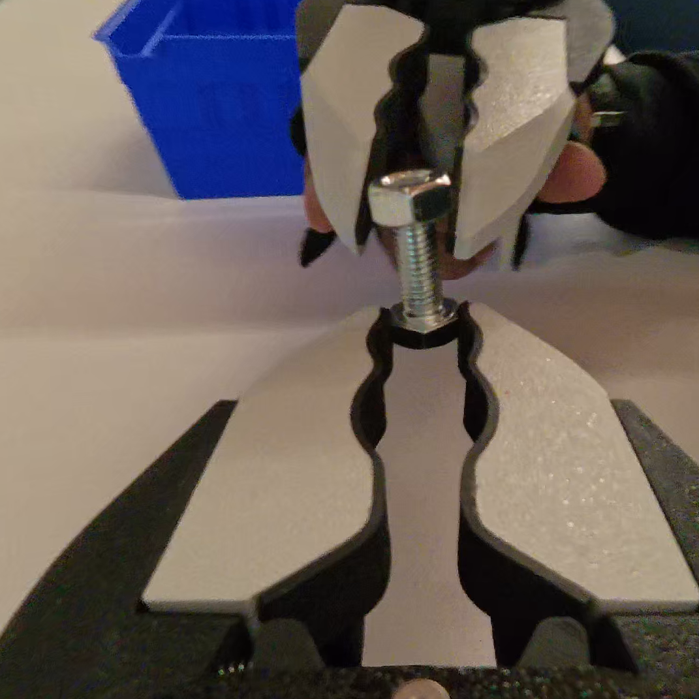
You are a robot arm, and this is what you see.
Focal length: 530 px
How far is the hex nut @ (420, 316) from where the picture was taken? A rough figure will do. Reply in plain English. From the viewpoint of this photo, the hex nut @ (420, 316) is 120 millimetres away.
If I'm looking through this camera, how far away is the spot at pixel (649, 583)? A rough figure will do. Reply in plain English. The estimated depth of the spot at pixel (649, 583) from the camera is 61 millimetres.
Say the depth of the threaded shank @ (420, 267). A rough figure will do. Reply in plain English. The z-distance from the camera to the threaded shank @ (420, 267) is 116 millimetres.
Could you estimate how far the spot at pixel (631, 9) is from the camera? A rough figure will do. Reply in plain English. The camera depth at the spot at pixel (631, 9) is 741 millimetres.
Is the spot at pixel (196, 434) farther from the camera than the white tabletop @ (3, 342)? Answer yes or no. No.
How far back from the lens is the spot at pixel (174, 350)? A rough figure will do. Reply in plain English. Judging by eye, the spot at pixel (174, 350) is 278 millimetres from the camera.
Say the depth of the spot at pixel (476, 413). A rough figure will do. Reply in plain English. The range from the camera to the spot at pixel (476, 413) is 99 millimetres.
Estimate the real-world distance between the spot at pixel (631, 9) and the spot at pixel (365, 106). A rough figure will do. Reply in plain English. Between the spot at pixel (631, 9) and the spot at pixel (365, 106), the distance is 874 millimetres.
